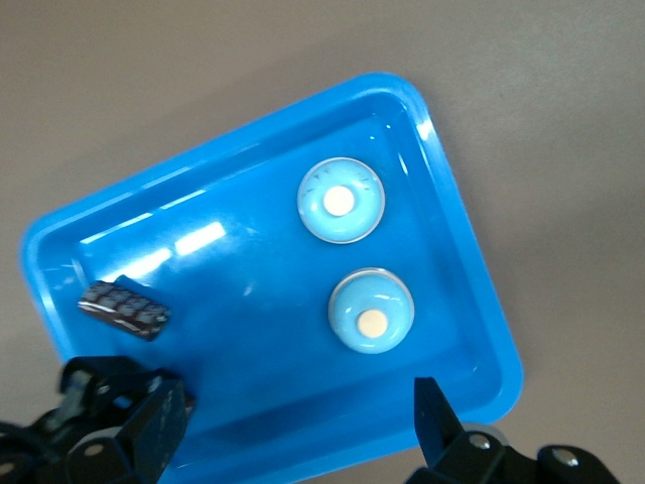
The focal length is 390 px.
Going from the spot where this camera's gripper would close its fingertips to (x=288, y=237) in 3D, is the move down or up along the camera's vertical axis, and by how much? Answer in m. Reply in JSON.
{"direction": "up", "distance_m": 0.065}

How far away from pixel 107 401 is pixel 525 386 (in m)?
0.305

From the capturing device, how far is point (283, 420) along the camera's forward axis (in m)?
0.327

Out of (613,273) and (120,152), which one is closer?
(613,273)

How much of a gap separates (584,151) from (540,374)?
17.1 cm

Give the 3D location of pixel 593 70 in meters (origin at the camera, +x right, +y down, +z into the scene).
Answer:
(0.191, -0.123, 0.275)

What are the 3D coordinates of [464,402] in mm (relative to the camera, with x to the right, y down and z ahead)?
(104, 119, 291)

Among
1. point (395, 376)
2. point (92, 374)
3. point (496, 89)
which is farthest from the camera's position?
point (395, 376)

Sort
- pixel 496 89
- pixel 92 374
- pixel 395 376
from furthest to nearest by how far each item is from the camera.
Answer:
pixel 395 376 → pixel 496 89 → pixel 92 374

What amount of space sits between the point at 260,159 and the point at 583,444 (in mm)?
335

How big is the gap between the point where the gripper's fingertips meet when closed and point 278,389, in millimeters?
174

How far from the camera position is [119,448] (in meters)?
0.105

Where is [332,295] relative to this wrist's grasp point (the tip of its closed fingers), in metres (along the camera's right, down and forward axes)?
(0.016, -0.020, 0.133)

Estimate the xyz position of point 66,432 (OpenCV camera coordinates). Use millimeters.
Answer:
(-160, 117, 239)

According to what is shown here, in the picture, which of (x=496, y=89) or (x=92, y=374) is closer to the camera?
(x=92, y=374)

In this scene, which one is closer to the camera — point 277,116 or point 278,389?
point 277,116

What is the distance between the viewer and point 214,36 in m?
0.301

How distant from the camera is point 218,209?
1.028 ft

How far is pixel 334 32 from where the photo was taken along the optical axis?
0.954 feet

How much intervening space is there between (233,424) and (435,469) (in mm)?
285

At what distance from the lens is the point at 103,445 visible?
105mm

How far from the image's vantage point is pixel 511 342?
0.866 ft

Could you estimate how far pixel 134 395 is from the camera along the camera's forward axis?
0.282 metres

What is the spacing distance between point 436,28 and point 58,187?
0.330m

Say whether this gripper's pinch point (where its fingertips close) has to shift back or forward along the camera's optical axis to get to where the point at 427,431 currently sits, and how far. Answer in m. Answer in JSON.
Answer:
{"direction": "back", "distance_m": 0.035}

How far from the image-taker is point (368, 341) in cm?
26.3

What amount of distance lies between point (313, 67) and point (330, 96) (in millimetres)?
46
